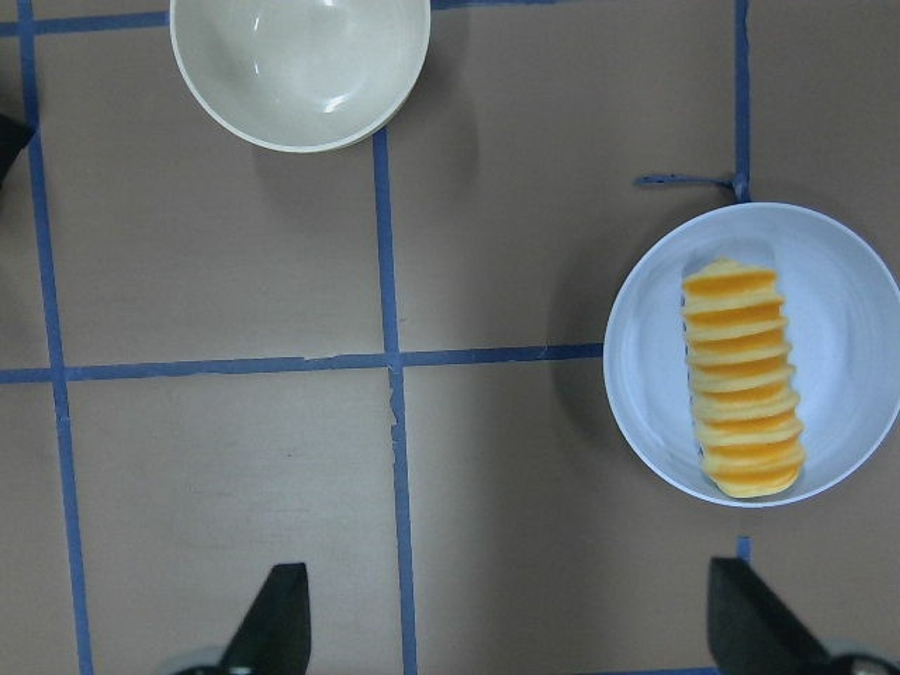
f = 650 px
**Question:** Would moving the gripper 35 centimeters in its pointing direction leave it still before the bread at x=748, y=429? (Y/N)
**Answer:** N

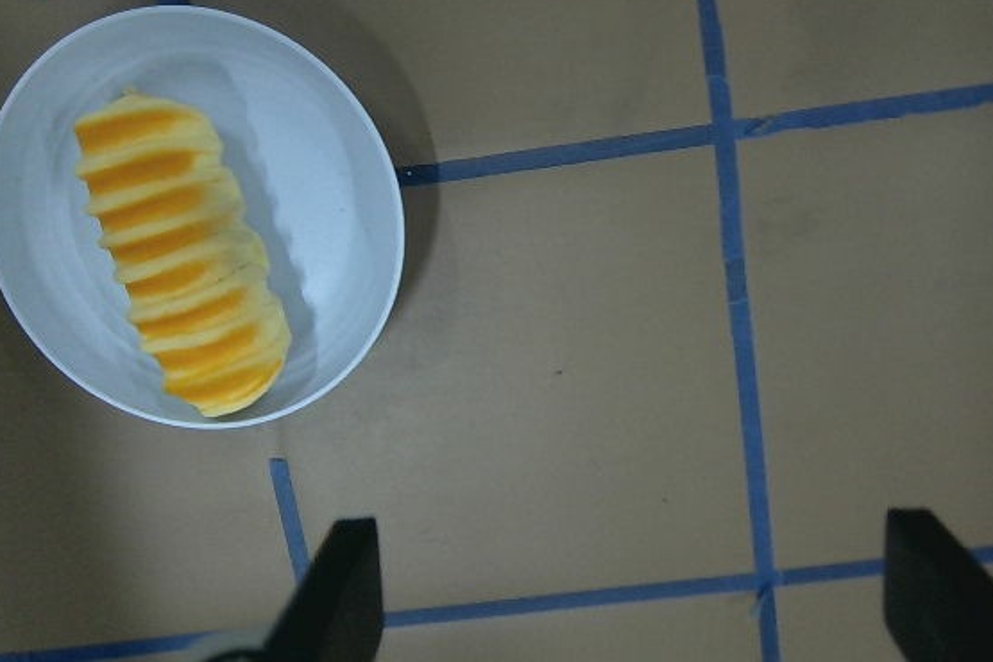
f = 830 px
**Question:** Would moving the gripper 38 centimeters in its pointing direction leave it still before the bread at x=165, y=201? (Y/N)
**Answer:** N

